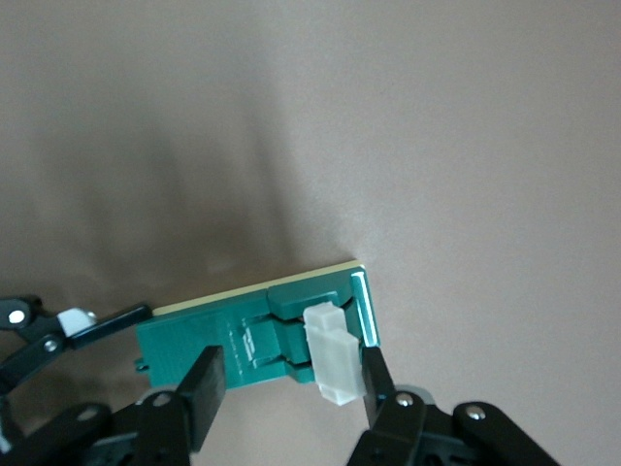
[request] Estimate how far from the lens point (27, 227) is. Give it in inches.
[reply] 8 inches
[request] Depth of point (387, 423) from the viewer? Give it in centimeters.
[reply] 10 centimeters
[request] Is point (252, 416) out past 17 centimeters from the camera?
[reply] Yes
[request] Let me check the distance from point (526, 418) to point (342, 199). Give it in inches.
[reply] 7 inches
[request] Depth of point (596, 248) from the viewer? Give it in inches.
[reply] 9 inches
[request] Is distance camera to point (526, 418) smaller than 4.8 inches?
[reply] No
